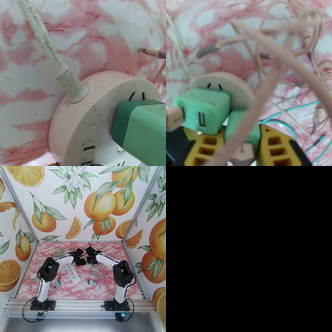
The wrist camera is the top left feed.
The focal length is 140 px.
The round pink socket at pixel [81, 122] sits 4.0 cm from the gripper's fingertips.
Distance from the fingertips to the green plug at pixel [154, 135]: 6.2 cm.
